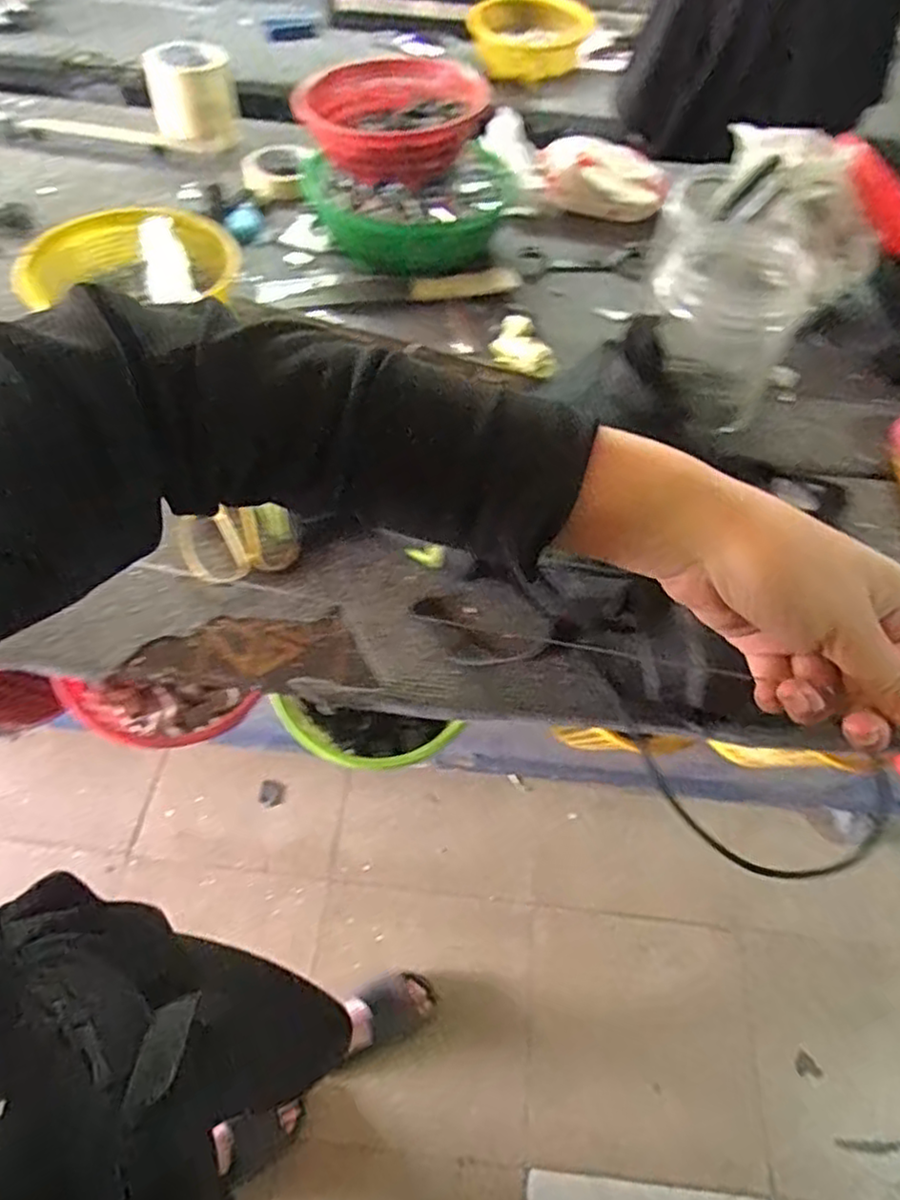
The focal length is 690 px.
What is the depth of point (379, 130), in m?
0.70
